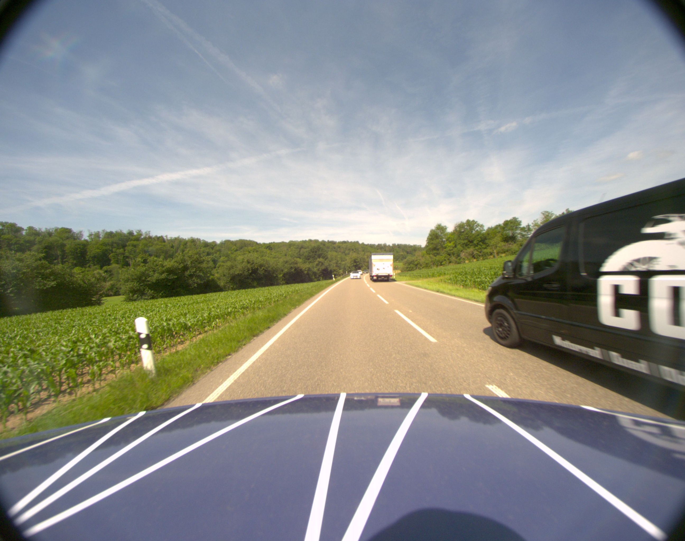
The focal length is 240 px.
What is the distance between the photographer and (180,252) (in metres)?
51.5

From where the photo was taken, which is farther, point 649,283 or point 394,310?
point 394,310

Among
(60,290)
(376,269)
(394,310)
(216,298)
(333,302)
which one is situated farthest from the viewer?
(60,290)

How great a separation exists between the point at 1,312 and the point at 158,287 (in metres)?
18.1

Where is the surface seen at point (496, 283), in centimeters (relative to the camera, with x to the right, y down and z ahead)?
(989, 64, 1555)

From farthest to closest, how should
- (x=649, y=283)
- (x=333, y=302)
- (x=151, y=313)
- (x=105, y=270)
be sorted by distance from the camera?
(x=105, y=270), (x=151, y=313), (x=333, y=302), (x=649, y=283)

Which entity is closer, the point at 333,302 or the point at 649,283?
the point at 649,283

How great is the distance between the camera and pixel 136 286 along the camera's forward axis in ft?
145

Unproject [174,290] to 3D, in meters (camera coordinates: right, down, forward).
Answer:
(-33.94, 3.44, 48.27)

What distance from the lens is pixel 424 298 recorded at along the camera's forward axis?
13.4 m

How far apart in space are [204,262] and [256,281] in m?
16.7

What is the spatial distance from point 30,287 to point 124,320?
33.5 m

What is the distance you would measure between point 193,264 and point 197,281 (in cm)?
356

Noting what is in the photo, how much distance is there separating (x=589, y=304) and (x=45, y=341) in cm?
1688

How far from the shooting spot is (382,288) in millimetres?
20396

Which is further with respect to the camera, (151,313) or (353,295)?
(151,313)

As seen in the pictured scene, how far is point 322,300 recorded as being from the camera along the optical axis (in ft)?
45.9

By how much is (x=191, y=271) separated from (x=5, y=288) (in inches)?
928

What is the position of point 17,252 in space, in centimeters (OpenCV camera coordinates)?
(-4345, -272, 3200)

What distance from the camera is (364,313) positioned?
9.33 meters

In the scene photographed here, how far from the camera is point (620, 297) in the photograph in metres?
2.60

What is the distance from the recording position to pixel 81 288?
36.5m

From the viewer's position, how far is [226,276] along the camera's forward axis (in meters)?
61.3
